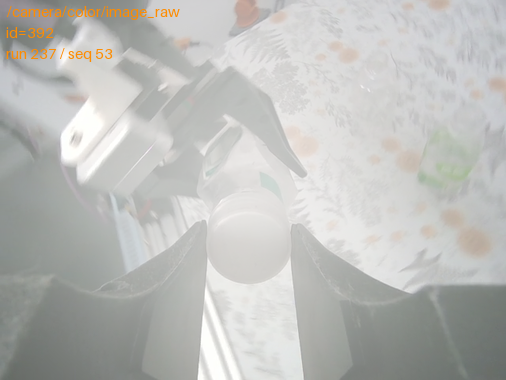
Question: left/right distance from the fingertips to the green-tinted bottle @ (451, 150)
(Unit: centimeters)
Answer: The left/right gap between the gripper fingers and the green-tinted bottle @ (451, 150) measures 23.4 cm right.

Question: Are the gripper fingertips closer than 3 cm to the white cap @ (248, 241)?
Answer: Yes.

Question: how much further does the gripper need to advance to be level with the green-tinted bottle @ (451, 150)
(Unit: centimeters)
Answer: Depth-wise, along the approach, the green-tinted bottle @ (451, 150) lies in front of the fingers by 19.0 cm.

